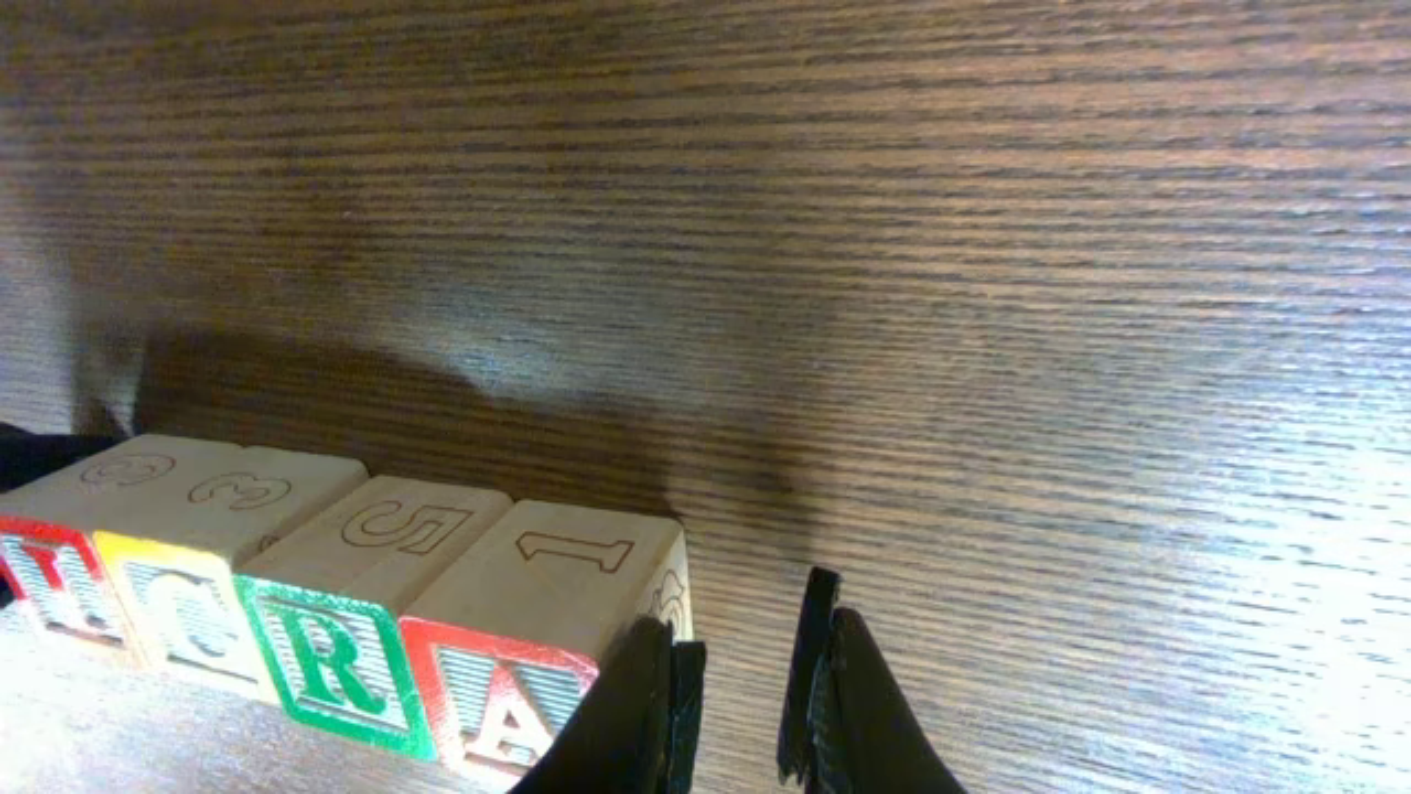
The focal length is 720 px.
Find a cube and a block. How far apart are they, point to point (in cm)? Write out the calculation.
Cube: pixel (173, 548), depth ≈ 10.7 cm
Block: pixel (331, 585), depth ≈ 10.0 cm
Difference across the image ≈ 2.8 cm
Depth difference = 10.7 − 10.0 = 0.7 cm
Distance = √(difference across the image² + depth difference²) = √(2.8² + 0.7²) = 2.9 cm
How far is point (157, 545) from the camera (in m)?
0.108
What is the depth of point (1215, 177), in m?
0.072
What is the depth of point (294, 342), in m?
0.124
